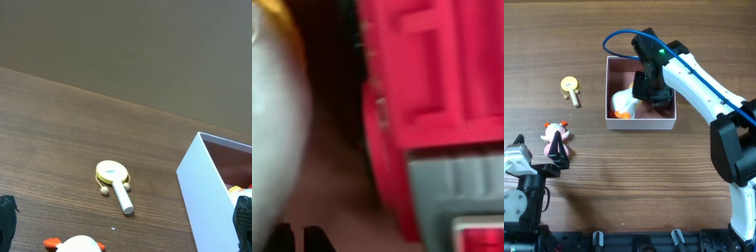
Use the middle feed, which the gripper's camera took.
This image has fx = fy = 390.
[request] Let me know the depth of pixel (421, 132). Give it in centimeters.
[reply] I'd estimate 6 cm.
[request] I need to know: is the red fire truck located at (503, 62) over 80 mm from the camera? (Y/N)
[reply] N
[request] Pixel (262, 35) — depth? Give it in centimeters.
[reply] Roughly 9 cm.
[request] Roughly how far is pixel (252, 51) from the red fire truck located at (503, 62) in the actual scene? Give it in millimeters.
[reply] Somewhere around 60 mm.
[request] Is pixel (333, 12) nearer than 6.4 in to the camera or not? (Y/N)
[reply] Y
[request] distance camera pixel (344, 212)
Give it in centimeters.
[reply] Roughly 15 cm.
